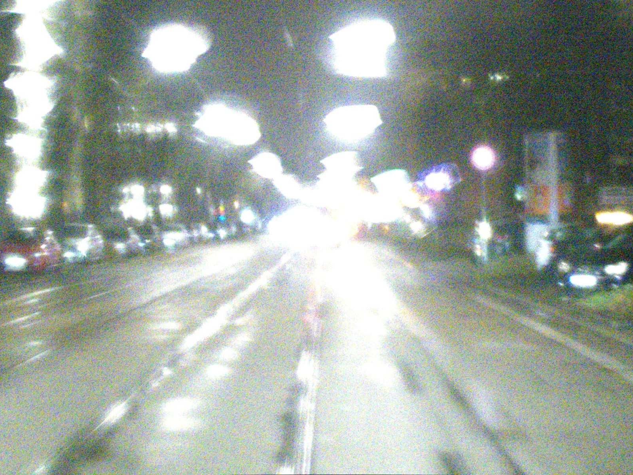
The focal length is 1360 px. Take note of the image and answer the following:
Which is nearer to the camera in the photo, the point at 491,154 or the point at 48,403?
the point at 48,403

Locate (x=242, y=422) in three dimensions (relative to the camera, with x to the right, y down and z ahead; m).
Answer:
(-0.56, 1.38, 10.22)

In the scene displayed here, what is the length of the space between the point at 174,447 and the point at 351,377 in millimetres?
4274

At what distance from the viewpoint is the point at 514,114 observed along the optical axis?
36.4 m

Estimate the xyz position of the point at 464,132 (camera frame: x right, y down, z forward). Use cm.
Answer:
(401, -281, 3661)

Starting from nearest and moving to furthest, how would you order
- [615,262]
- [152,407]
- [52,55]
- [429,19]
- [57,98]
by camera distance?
[152,407] → [615,262] → [429,19] → [57,98] → [52,55]

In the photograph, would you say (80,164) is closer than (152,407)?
No

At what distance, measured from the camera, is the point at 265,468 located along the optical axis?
8.32 metres

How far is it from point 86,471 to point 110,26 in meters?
38.1

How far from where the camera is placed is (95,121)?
156 ft

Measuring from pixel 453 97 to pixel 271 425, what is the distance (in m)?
27.4

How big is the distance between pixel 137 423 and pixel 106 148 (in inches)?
1931

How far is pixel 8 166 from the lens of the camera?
3802 centimetres

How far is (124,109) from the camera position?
51964 millimetres

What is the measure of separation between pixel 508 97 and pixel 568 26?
7.96 feet

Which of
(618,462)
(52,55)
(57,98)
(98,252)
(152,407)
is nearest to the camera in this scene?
(618,462)

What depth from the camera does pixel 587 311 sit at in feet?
69.2

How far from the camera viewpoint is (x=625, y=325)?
1855 cm

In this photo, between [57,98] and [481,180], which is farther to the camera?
[57,98]

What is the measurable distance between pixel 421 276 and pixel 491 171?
339 cm

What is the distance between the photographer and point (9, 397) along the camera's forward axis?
38.3 ft

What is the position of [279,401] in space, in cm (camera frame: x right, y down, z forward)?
(-30, 136, 1130)

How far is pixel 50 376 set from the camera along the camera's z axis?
1316cm
